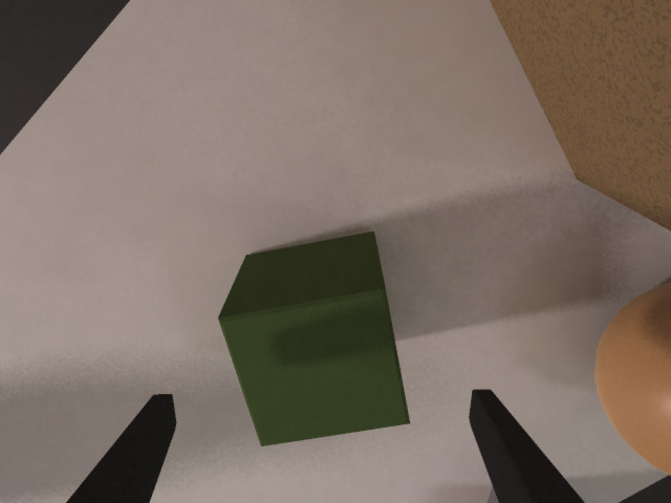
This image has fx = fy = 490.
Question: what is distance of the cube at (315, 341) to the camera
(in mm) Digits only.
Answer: 118

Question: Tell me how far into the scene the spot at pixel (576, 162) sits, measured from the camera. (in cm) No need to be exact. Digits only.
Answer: 14

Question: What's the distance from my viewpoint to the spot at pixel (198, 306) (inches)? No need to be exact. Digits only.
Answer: 6

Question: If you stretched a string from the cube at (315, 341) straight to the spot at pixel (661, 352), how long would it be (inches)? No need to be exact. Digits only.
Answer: 3

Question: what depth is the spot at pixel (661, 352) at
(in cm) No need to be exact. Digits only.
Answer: 12

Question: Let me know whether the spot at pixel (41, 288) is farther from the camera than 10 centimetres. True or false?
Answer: True.

